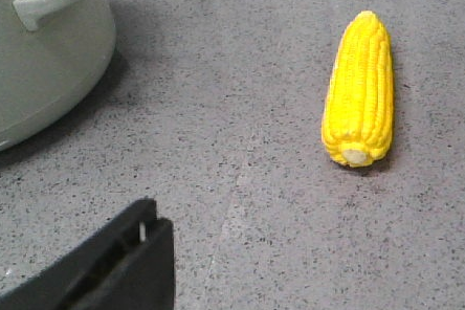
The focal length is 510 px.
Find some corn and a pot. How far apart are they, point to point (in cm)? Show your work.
Corn: at (356, 131), depth ≈ 35.2 cm
Pot: at (46, 26), depth ≈ 37.2 cm
Offset across the image ≈ 23.2 cm
Depth offset = 37.2 - 35.2 = 2.0 cm
Total distance = √(offset across the image² + depth offset²) = √(23.2² + 2.0²) = 23.3 cm
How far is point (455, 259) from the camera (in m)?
0.321
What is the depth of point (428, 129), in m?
0.407
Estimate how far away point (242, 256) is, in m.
0.331
